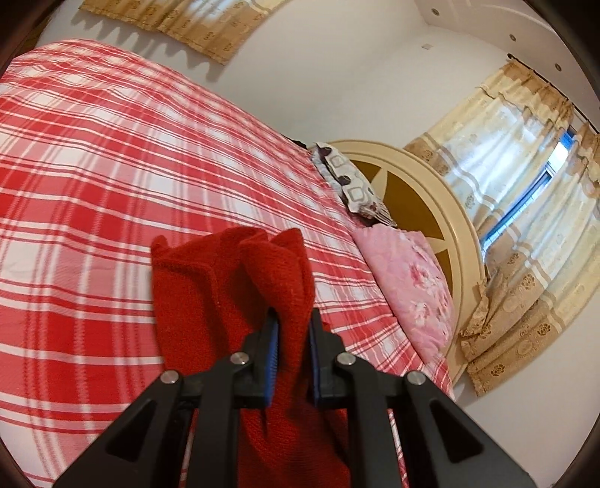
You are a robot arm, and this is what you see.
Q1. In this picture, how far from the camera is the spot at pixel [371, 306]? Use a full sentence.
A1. Measured from the camera, the spot at pixel [371, 306] is 557 mm away.

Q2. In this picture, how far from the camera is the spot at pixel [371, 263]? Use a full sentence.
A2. Measured from the camera, the spot at pixel [371, 263] is 747 mm away.

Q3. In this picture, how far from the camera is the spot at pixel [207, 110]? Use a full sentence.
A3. Measured from the camera, the spot at pixel [207, 110] is 609 mm away.

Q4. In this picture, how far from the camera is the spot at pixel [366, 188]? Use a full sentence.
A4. Measured from the camera, the spot at pixel [366, 188] is 1034 mm away.

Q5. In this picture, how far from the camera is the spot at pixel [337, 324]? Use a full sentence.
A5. Measured from the camera, the spot at pixel [337, 324] is 392 mm away.

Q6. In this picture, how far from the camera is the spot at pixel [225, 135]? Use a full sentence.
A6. Measured from the camera, the spot at pixel [225, 135] is 567 mm away.

